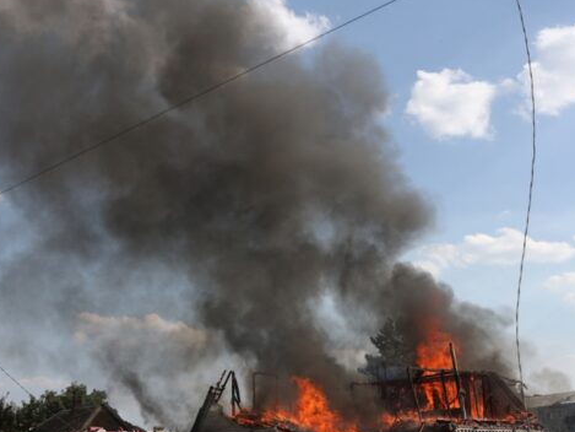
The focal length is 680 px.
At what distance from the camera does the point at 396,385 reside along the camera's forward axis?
1105 inches

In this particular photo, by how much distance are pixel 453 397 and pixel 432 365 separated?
8.86ft

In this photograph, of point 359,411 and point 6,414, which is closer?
point 6,414

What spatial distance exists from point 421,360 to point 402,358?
9.69ft

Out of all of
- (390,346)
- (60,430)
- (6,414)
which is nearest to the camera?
(6,414)

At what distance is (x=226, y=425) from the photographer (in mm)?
23669

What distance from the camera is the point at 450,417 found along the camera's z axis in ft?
79.0

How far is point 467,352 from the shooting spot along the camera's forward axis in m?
33.2

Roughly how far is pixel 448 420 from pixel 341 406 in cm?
584

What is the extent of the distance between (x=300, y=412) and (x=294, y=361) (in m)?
4.43

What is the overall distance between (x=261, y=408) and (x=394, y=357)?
13.9 metres

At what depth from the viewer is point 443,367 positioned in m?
30.7

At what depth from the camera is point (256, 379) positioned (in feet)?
96.3

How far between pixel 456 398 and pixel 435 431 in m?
4.98

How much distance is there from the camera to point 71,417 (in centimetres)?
2792

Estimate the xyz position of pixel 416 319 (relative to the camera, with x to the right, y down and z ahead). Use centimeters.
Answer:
(601, 490, 3289)

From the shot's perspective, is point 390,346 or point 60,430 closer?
point 60,430

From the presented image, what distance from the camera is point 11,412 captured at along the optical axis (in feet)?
75.3

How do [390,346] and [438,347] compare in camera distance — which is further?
[390,346]

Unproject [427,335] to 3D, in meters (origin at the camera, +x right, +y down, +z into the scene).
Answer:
(6.42, 5.56, 32.40)

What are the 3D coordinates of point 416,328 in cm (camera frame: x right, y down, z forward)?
(599, 528, 3276)

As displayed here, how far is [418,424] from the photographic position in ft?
76.5

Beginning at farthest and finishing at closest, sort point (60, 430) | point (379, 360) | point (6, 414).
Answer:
point (379, 360), point (60, 430), point (6, 414)
